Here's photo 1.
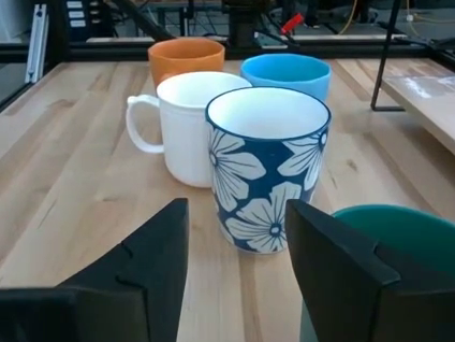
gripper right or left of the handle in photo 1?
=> right
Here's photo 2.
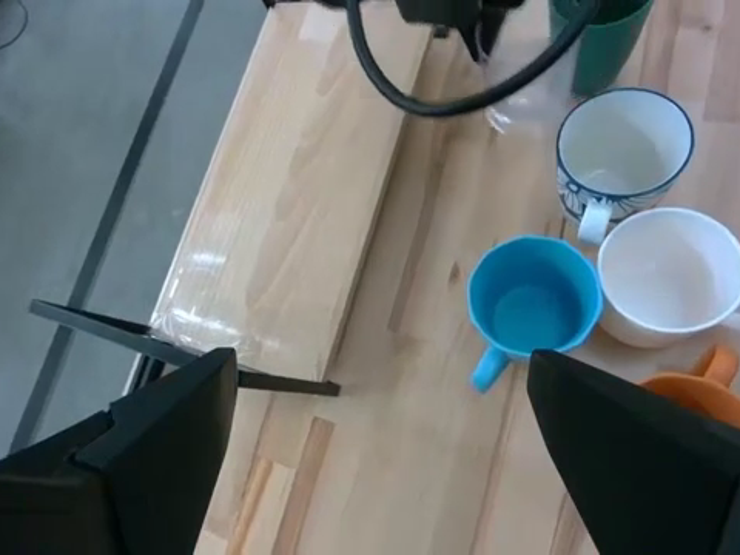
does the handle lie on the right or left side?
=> right
